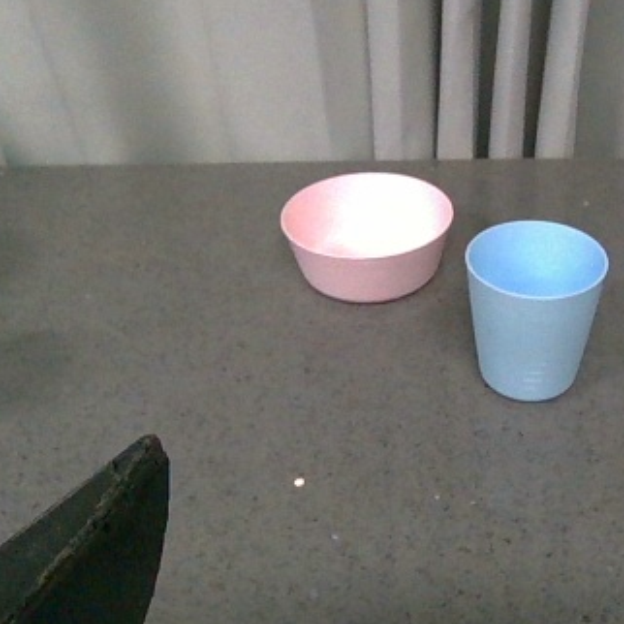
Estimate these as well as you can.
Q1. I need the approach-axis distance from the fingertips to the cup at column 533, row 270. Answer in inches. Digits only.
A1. 12.7

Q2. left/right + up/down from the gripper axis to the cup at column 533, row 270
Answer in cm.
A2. 5.8 to the right / 15.4 down

